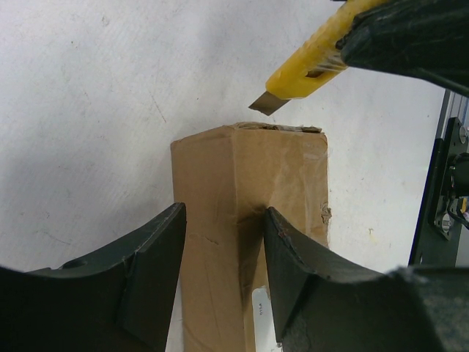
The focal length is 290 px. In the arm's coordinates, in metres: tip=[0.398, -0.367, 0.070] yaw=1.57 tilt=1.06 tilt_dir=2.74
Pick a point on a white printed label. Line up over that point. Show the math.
White printed label: pixel (264, 333)
Going straight down, the gripper lands at: (223, 212)
Offset right in the image ≈ 0.014 m
Offset up in the image ≈ -0.058 m
Image right, in the arm's axes = (cos(yaw), sin(yaw)) = (cos(1.57), sin(1.57)) = (0.001, 1.000)
Image up, in the arm's axes = (-sin(yaw), cos(yaw)) = (-1.000, 0.001)
Move = offset right × image right + offset up × image up = 0.014 × (0.001, 1.000) + (-0.058) × (-1.000, 0.001) = (0.058, 0.014) m
Target = tip + move = (0.398, -0.367) + (0.058, 0.014) = (0.456, -0.353) m
Length of the move = √(0.058² + 0.014²) = 0.060 m
Lined up to begin with (within 0.02 m)? 0.060 ≥ 0.02, so no
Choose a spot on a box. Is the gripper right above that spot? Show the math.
Box: pixel (233, 171)
Going straight down, the gripper lands at: (223, 212)
Offset right in the image ≈ -0.006 m, ignoring height (the point only appears right of the landing spot because of the viewpoint)
Offset up in the image ≈ 0.020 m
Image right, in the arm's axes = (cos(yaw), sin(yaw)) = (cos(1.57), sin(1.57)) = (0.001, 1.000)
Image up, in the arm's axes = (-sin(yaw), cos(yaw)) = (-1.000, 0.001)
Move = offset right × image right + offset up × image up = -0.006 × (0.001, 1.000) + 0.020 × (-1.000, 0.001) = (-0.020, -0.006) m
Target = tip + move = (0.398, -0.367) + (-0.020, -0.006) = (0.378, -0.373) m
Length of the move = √((-0.020)² + (-0.006)²) = 0.021 m
Lined up (within 0.02 m)? 0.021 ≥ 0.02, so no
